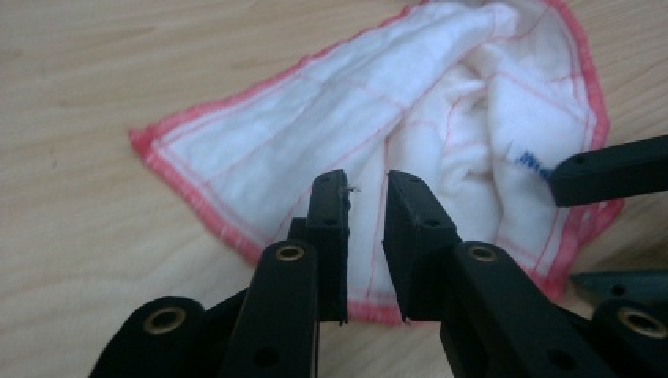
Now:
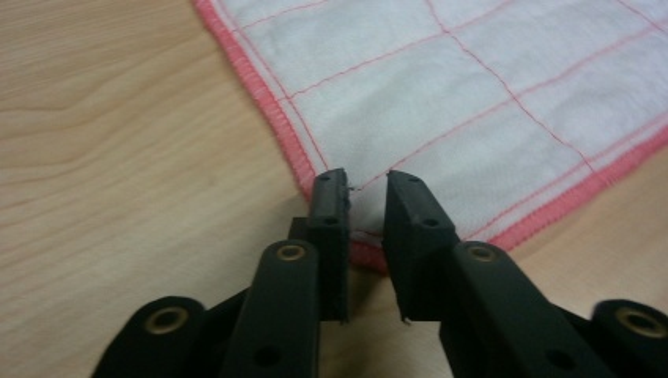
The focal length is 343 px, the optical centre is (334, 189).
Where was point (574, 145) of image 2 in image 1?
hidden
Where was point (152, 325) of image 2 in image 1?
on the gripper
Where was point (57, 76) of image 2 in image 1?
[133, 236]
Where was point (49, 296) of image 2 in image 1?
out of view
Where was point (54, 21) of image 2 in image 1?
[134, 170]
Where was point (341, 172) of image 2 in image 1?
on the gripper
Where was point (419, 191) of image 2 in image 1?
on the gripper
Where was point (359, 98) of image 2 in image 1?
hidden
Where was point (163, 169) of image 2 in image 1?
hidden
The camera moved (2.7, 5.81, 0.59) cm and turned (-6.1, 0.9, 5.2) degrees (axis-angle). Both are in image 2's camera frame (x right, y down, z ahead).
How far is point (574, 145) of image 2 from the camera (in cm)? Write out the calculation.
In image 1: hidden, so can't triangulate
Depth by eye ≈ 13.2 cm
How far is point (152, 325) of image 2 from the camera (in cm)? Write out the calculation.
In image 1: it moves with the camera, so can't triangulate
Depth by eye ≈ 5.7 cm
